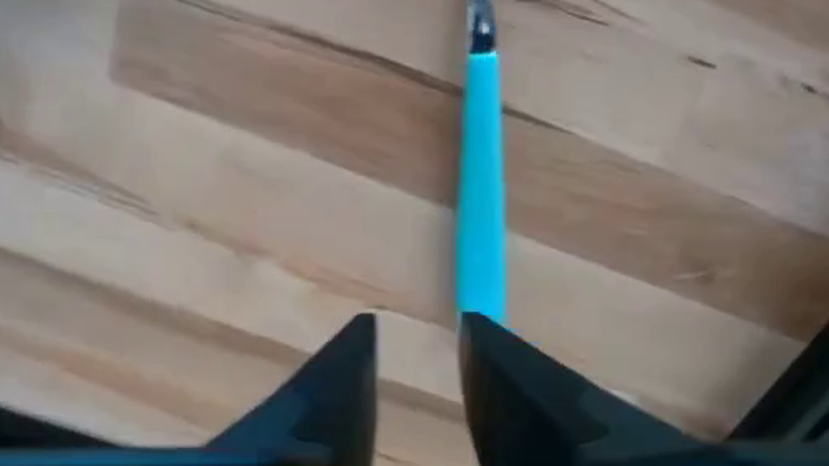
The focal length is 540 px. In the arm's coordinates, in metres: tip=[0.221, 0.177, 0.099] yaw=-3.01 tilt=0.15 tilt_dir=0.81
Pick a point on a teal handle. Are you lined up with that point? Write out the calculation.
Teal handle: pixel (483, 198)
Spot straight below the gripper: (432, 166)
Offset right in the image ≈ 0.020 m
Offset up in the image ≈ -0.011 m
Image right, in the arm's axes = (cos(yaw), sin(yaw)) = (cos(-3.01), sin(-3.01)) = (-0.991, -0.131)
Image up, in the arm's axes = (-sin(yaw), cos(yaw)) = (0.131, -0.991)
Move = offset right * image right + offset up * image up = 0.020 * (-0.991, -0.131) + (-0.011) * (0.131, -0.991) = (-0.021, 0.008) m
Goal = tip + move = (0.221, 0.177) + (-0.021, 0.008) = (0.200, 0.185) m
Distance to move = sqrt((-0.021)^2 + 0.008^2) = 0.022 m
Lined up (within 0.02 m)? 0.022 >= 0.02, so no
